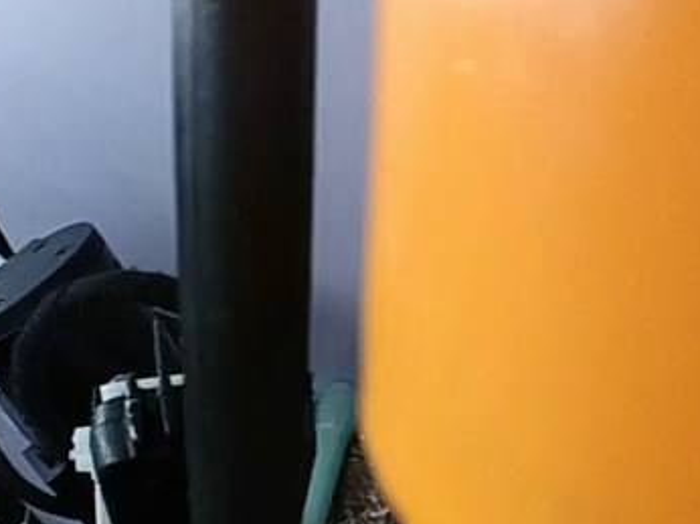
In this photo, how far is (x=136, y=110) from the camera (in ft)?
1.977

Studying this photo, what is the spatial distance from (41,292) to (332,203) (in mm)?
498

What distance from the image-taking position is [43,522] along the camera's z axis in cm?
71.6

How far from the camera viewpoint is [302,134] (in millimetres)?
58

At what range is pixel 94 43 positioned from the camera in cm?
57.5

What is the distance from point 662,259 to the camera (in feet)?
0.158

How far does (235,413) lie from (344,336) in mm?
656

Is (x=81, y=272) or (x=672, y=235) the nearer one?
(x=672, y=235)

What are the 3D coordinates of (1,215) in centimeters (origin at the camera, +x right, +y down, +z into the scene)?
(-33.1, -4.8, 60.1)

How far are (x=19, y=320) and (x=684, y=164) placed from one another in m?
0.177

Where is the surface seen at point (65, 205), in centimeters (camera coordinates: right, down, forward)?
(-26.7, -5.6, 61.5)

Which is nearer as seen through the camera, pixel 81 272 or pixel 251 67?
pixel 251 67

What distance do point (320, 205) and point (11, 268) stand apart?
1.522 ft

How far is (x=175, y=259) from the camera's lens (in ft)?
2.144

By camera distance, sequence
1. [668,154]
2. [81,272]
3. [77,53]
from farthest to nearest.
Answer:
[77,53] → [81,272] → [668,154]

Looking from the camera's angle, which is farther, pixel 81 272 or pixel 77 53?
pixel 77 53

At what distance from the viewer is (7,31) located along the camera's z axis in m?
0.552

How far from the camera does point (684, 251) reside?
4.7 centimetres

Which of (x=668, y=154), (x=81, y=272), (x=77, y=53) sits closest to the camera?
(x=668, y=154)

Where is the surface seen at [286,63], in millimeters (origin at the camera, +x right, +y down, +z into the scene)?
(-5, -16, 55)

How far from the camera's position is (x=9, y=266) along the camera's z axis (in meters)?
0.216
